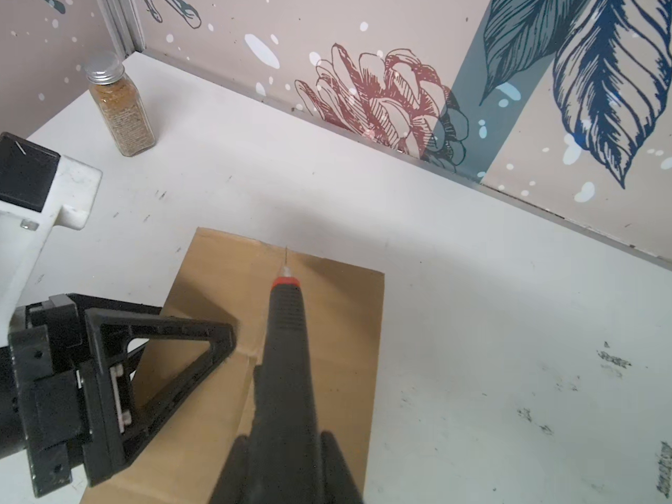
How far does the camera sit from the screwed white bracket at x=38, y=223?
About 151 mm.
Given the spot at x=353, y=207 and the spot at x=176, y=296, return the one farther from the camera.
The spot at x=353, y=207.
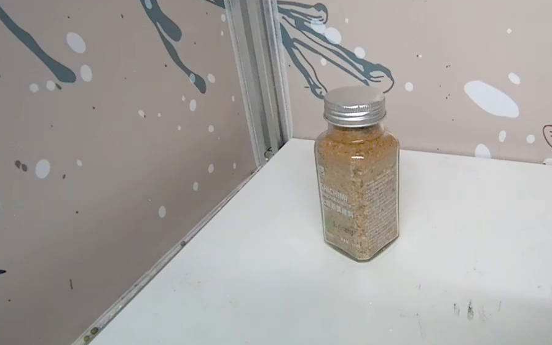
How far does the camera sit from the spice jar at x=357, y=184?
About 283 mm.
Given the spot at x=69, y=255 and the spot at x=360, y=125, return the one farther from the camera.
The spot at x=69, y=255.
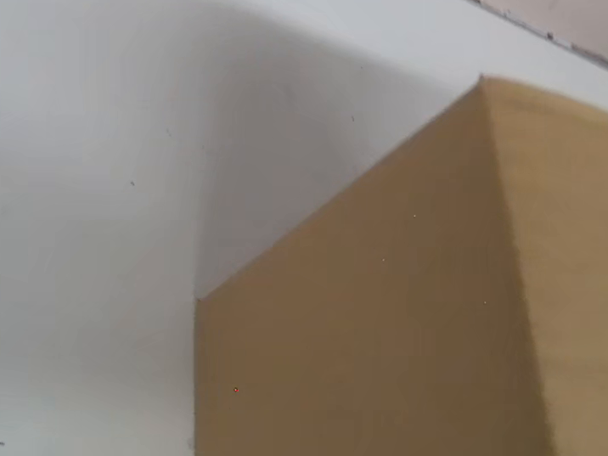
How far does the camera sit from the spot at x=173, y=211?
About 263 mm.
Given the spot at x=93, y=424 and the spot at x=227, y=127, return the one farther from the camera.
The spot at x=227, y=127.
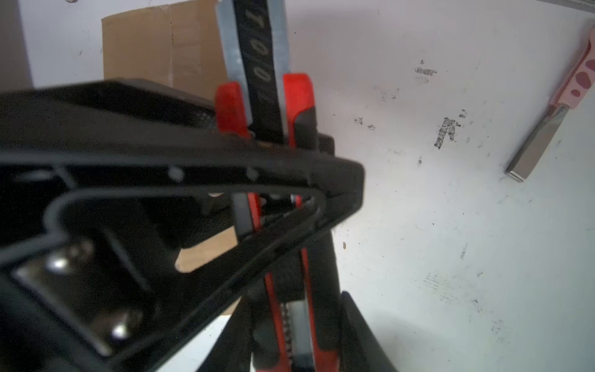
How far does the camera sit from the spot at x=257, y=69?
About 65 mm.
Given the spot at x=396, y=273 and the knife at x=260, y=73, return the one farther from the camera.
The spot at x=396, y=273.
